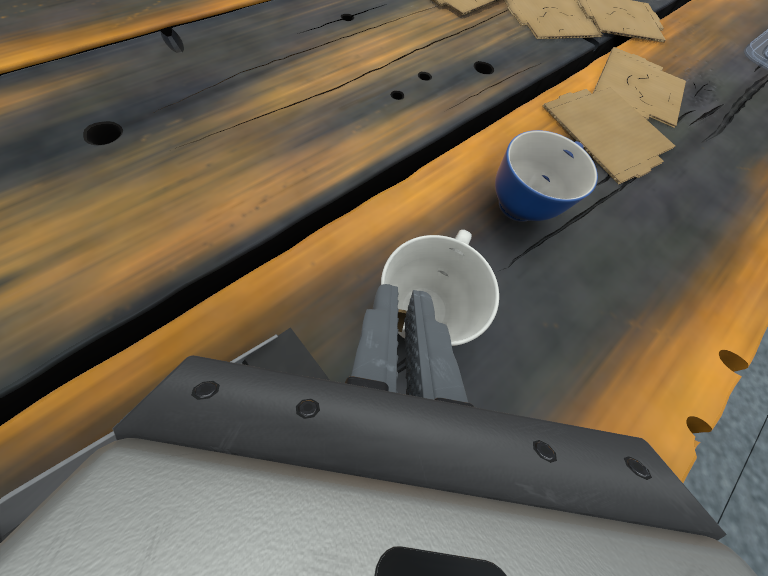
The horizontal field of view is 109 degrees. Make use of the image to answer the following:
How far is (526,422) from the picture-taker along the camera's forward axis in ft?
0.210

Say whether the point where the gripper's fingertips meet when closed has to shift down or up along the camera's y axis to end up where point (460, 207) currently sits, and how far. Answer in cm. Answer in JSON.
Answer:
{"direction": "up", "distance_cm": 9.9}

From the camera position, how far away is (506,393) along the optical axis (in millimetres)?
238

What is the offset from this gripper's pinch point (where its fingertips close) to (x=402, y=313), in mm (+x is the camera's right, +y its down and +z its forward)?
(1, 6, 1)

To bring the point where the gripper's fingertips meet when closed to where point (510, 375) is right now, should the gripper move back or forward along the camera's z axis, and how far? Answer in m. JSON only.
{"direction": "forward", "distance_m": 0.092}

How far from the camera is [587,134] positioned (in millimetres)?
368

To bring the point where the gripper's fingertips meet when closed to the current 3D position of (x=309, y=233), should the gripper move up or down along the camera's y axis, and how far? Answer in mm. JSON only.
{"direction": "up", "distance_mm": 71}

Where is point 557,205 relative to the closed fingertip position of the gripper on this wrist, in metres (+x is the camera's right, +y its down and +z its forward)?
(0.148, -0.083, 0.098)

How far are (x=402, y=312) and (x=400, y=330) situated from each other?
12 millimetres

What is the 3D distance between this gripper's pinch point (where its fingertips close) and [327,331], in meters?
0.114

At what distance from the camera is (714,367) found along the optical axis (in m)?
0.264

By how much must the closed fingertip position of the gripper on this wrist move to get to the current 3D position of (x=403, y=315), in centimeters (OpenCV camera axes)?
(0.1, 0.7, 0.1)

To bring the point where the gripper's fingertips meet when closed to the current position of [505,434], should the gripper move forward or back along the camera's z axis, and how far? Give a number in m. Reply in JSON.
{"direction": "back", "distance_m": 0.092}

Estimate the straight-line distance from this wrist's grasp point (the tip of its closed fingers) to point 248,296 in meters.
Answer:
0.164

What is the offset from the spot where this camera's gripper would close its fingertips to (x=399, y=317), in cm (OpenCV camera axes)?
(-0.1, 0.8, 0.2)

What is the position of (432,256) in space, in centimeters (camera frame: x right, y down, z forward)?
(4.2, -2.7, 23.9)

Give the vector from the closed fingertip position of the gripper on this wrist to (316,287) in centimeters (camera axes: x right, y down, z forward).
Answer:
(-7.3, -0.9, 10.6)

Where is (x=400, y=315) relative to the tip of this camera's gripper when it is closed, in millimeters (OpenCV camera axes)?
(0, 7, 1)
